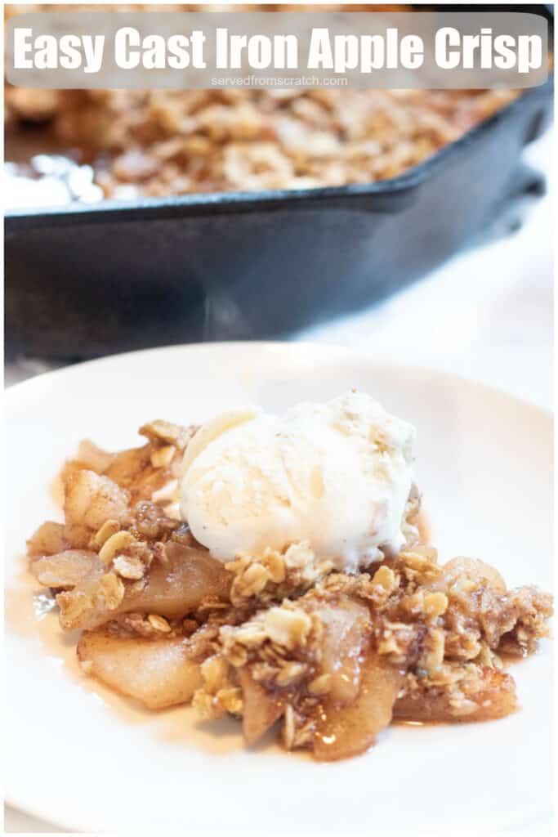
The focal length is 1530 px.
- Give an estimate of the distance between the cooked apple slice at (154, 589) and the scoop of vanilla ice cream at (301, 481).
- 0.046 m
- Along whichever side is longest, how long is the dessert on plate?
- 0.126 m
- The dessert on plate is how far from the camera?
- 0.371 m
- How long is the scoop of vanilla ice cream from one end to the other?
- 0.059 m
